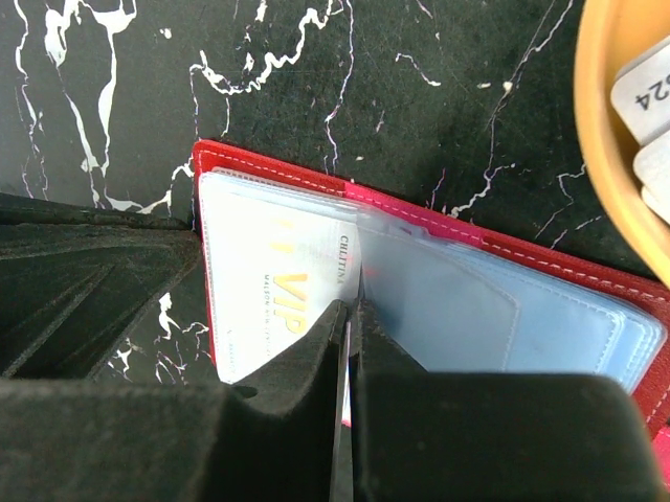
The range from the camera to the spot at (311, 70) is 5 in.
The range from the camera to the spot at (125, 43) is 6 in.
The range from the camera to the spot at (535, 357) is 5 in.
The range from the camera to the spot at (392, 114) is 5 in.
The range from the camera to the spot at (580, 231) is 4 in.
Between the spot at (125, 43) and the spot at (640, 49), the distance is 6 in.
